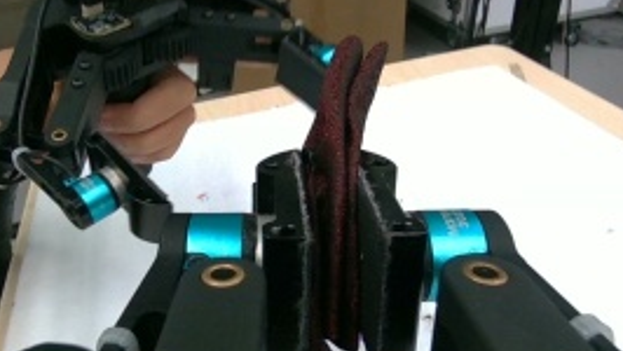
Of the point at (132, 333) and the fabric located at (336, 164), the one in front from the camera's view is the point at (132, 333).
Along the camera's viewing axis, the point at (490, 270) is 7.4cm out.
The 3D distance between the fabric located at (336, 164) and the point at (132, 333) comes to 5.1cm.
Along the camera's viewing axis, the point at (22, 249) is 38.3cm out.
